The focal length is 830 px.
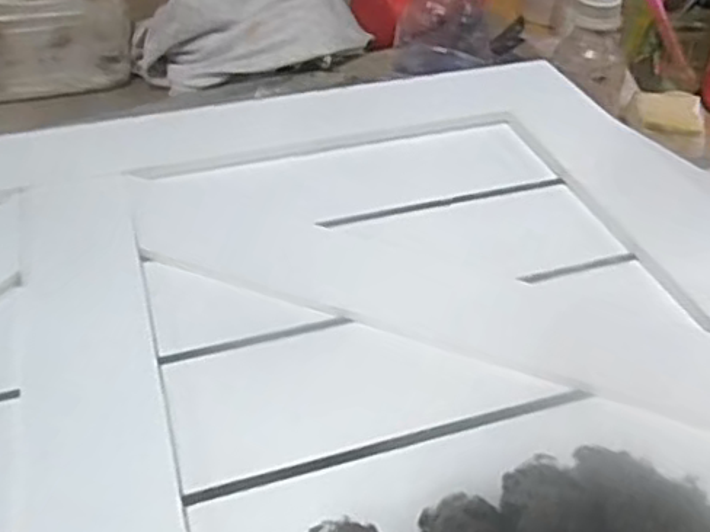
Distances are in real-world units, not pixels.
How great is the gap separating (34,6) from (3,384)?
0.591 metres

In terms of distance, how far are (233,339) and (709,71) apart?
0.676m

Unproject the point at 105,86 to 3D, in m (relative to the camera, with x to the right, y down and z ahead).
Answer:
(-0.236, -0.171, 0.798)

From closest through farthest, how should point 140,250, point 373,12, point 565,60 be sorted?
point 140,250 → point 565,60 → point 373,12

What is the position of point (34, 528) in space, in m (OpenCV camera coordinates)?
(-0.073, 0.060, 0.194)

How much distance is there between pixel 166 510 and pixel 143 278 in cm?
9.0

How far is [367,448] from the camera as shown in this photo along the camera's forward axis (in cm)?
20.9

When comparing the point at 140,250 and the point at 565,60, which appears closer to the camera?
the point at 140,250

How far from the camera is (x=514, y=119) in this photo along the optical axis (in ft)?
1.125

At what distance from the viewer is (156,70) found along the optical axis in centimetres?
79.1

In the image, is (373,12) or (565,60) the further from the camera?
(373,12)

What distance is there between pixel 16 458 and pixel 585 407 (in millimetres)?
146

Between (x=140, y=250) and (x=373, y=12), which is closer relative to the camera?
(x=140, y=250)

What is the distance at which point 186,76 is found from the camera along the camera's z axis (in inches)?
29.31

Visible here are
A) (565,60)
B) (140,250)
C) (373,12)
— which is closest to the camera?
(140,250)

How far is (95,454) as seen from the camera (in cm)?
21.0

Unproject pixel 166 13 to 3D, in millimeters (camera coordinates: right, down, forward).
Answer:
(-168, -227, 750)

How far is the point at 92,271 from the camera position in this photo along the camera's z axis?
0.876ft

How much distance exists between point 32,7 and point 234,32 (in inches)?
6.83

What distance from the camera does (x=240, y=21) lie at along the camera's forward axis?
29.20 inches

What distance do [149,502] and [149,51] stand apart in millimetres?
640

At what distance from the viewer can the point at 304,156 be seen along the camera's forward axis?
1.064 ft

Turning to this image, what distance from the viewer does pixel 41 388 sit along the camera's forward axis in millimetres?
228
